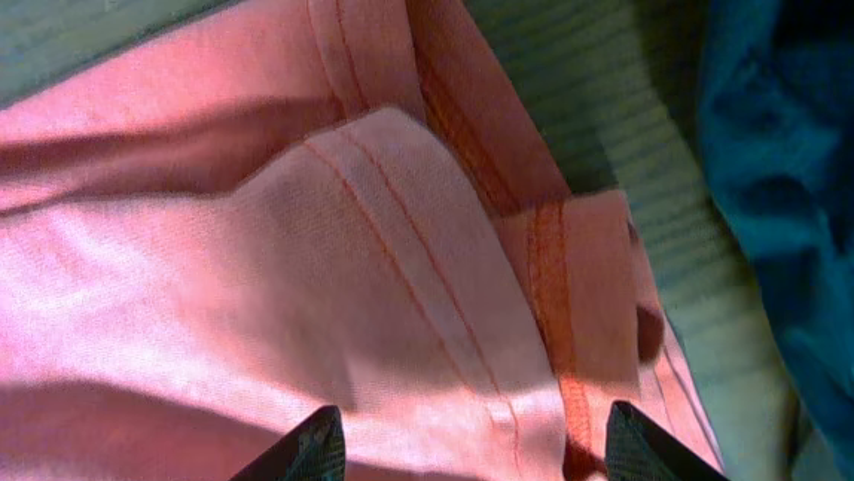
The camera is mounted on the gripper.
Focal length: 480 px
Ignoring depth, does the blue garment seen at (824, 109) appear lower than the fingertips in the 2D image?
no
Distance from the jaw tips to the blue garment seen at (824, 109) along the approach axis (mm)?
21
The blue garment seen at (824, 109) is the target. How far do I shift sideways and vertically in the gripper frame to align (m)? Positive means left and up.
(-0.07, 0.06)
